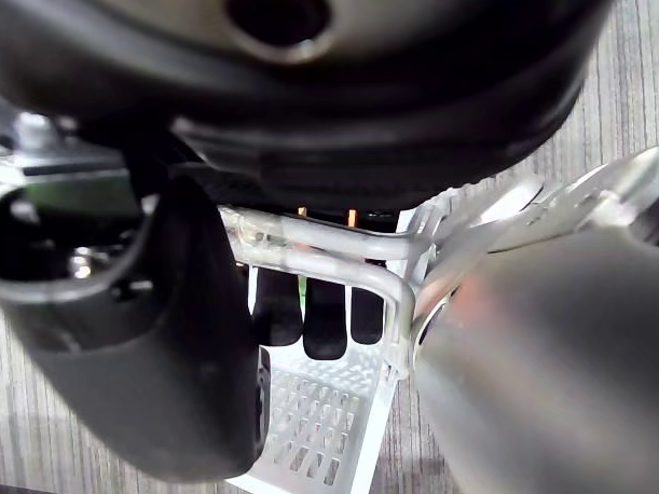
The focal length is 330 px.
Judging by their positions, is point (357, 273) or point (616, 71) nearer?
point (357, 273)

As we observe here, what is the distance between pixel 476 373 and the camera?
2.71 inches

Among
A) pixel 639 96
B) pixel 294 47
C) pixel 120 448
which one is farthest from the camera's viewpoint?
pixel 639 96

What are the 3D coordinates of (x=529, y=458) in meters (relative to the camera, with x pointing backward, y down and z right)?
(-0.051, 0.035, 0.032)

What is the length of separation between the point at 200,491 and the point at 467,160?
31.14 inches

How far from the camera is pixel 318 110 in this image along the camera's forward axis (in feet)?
0.149

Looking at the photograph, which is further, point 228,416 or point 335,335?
point 335,335

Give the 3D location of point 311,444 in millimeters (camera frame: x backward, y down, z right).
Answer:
(-286, 177, -16)

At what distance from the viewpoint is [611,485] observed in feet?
0.186

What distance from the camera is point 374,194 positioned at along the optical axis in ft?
0.214

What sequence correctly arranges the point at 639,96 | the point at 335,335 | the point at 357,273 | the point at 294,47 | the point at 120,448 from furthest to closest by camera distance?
the point at 639,96, the point at 335,335, the point at 357,273, the point at 120,448, the point at 294,47

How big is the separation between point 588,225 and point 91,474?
35.89 inches

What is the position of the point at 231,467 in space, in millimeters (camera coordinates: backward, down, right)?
(-76, 52, -23)

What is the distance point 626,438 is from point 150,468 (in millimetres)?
95

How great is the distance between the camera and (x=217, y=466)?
7.3 cm

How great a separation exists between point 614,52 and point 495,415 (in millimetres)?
731

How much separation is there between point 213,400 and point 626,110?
736 mm

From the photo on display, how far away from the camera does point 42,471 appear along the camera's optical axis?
65.6cm

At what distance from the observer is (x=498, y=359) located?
0.064m

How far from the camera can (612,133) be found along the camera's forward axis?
1.729 feet

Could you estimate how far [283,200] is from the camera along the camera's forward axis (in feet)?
0.239

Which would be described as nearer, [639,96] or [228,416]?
[228,416]
